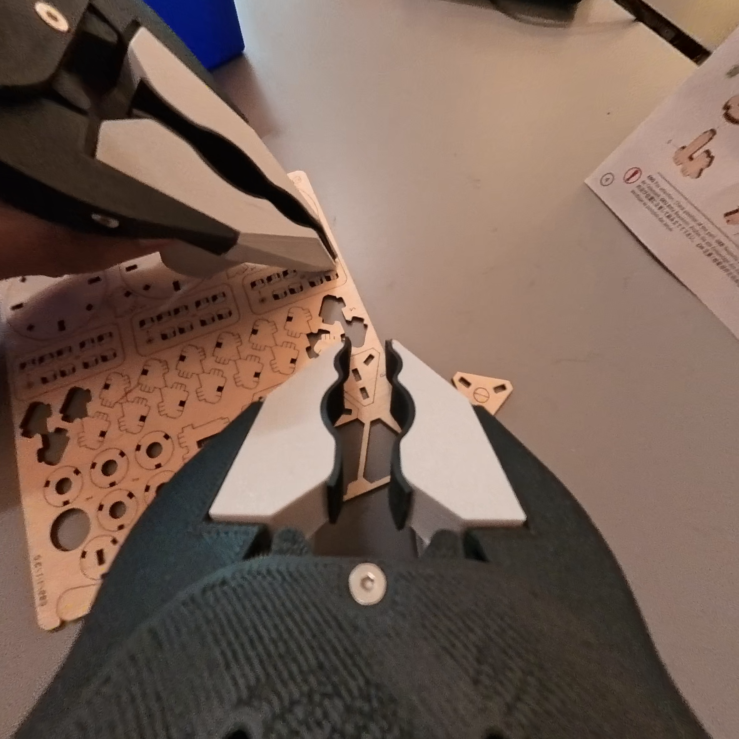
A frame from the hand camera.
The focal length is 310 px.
The point at (552, 230) or the point at (35, 73): which one is farther away from the camera?
The point at (552, 230)
For the point at (22, 5) and the point at (281, 380), whose distance to the camera is larger?
The point at (281, 380)
What's the distance to the point at (141, 418) from the camera position (inches)? No need to be exact.
6 inches
Estimate depth: the point at (109, 338). Measure in inches. No need to be exact.
6 inches
